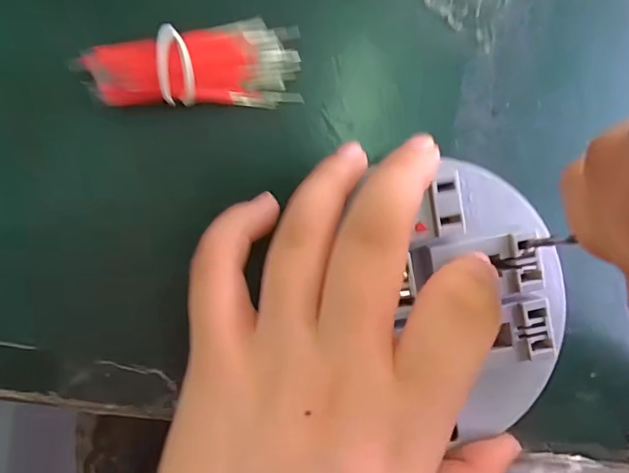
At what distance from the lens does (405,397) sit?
117 mm

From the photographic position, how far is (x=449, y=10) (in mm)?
177

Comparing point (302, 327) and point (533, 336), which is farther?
point (533, 336)

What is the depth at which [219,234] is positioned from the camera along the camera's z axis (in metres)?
0.146

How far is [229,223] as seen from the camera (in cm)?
14.9

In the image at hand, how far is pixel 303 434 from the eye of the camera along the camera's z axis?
12.0 cm

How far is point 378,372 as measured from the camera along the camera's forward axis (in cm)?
12.0

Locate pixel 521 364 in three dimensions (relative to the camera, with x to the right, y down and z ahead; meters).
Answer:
(0.071, 0.044, 0.166)

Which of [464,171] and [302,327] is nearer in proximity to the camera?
[302,327]

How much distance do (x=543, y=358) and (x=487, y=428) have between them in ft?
0.107

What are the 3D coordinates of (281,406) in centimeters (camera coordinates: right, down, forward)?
(-0.8, 4.3, 12.3)

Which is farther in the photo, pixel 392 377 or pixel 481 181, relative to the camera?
pixel 481 181

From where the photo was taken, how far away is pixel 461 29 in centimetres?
17.9

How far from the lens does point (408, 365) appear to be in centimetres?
11.8

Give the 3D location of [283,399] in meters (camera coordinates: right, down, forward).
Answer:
(-0.008, 0.042, 0.123)

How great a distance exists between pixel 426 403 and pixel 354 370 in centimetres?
1.9

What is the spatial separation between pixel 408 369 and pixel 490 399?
0.071 meters

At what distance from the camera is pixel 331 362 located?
0.124 m

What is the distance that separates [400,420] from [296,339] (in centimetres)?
3.3

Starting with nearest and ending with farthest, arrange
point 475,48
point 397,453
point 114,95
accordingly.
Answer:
point 397,453
point 114,95
point 475,48

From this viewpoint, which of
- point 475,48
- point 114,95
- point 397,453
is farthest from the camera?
point 475,48

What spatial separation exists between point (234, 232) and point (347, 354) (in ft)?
0.168

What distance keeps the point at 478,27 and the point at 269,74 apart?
8.0 centimetres
